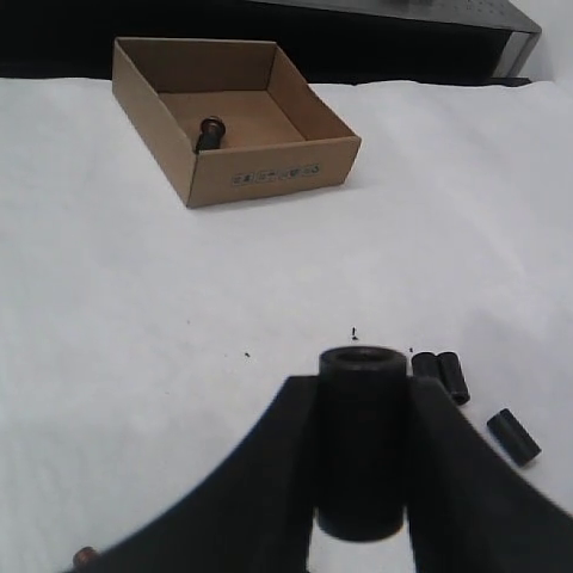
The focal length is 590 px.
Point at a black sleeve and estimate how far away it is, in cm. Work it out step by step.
Position in the image: (361, 407)
Endpoints: (362, 345), (362, 542)
Span in pixels = 542 - 345 = 197 px
Real span: about 3.5 cm
Depth = focal length * real span / span in pixels = 590 * 3.5 / 197 = 10.5 cm
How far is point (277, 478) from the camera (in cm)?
7.9
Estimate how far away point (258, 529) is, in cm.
6.7
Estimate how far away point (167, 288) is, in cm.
37.4
